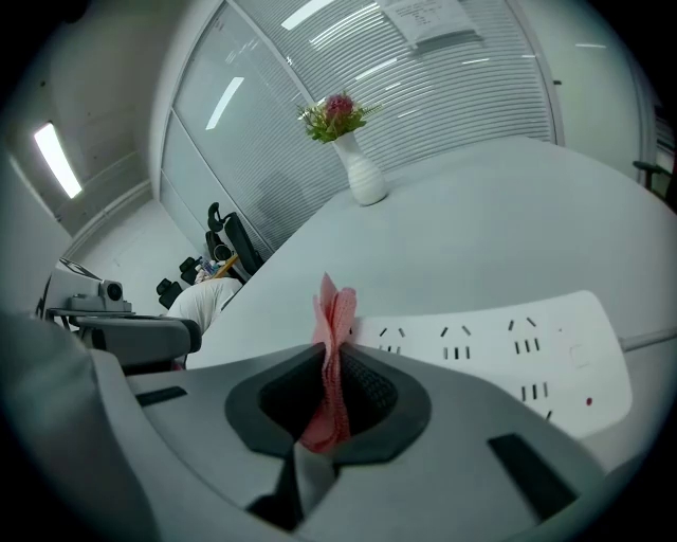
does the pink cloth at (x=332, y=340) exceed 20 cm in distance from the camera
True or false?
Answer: False
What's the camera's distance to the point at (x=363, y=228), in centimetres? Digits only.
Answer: 34.2
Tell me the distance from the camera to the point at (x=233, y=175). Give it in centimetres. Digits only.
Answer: 111.0
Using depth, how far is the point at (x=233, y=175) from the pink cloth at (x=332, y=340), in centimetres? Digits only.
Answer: 156.4
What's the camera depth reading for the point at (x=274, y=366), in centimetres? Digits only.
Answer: 6.9
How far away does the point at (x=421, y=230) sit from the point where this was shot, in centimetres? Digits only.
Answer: 23.0
